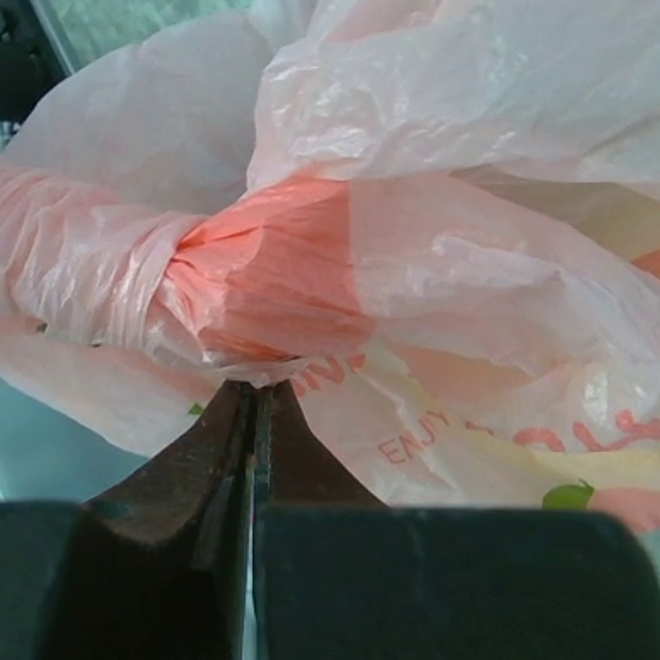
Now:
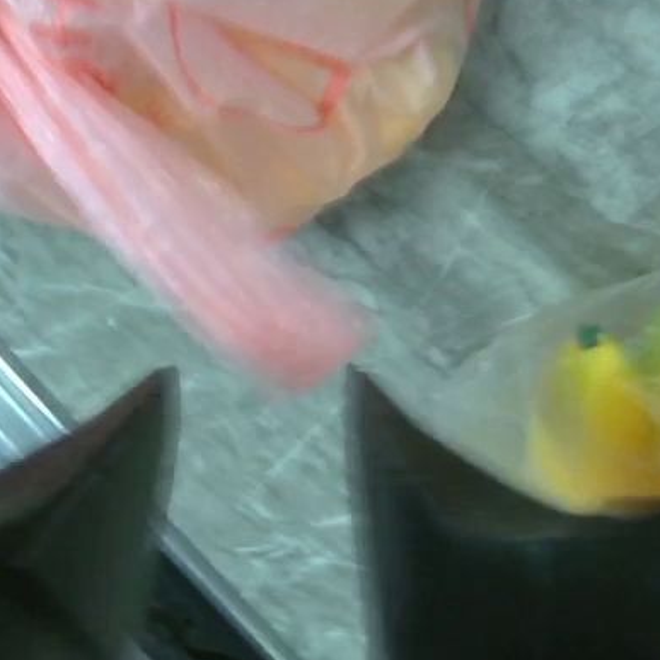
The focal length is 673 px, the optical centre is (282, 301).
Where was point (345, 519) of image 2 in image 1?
out of view
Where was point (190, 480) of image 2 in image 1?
out of view
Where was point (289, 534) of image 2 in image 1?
out of view
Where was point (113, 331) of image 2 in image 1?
hidden
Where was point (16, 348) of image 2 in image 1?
hidden
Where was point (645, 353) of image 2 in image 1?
out of view
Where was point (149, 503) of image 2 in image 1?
on the gripper
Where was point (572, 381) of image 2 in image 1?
out of view
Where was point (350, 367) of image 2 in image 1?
out of view
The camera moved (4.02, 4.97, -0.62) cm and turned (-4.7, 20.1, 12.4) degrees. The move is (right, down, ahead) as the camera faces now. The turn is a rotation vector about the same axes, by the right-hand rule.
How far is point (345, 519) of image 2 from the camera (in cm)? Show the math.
Same point in image 1: out of view, so can't triangulate
Estimated depth ≈ 33.0 cm
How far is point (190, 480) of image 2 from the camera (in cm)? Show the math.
Same point in image 1: out of view, so can't triangulate
Estimated depth ≈ 36.5 cm
